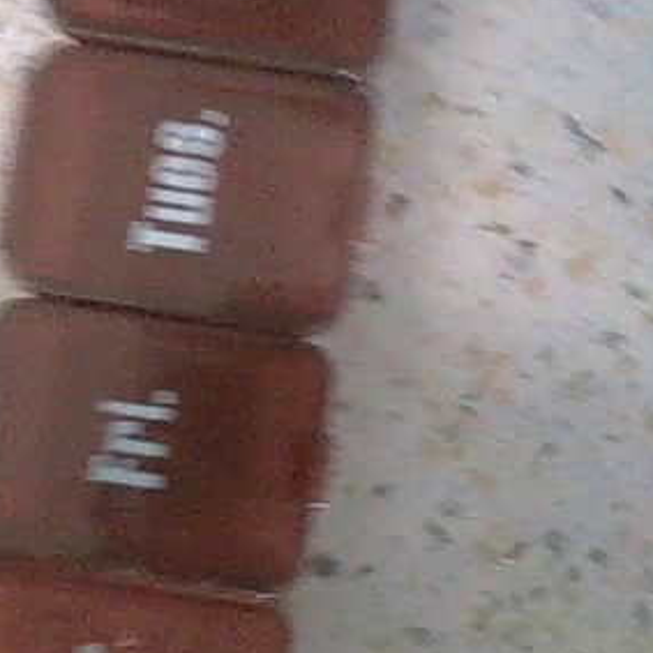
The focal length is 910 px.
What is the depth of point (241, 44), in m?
0.098
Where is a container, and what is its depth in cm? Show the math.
Pixel: (164, 335)
Edges: (123, 565), (166, 322)
Apparent span = √((166 − 123)² + (565 − 322)²) = 247 px
Real span ≈ 2.7 cm
Distance = focal length × real span ÷ apparent span = 910 × 2.7 ÷ 247 = 9.9 cm
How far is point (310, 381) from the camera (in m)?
0.098
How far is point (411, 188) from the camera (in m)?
0.120
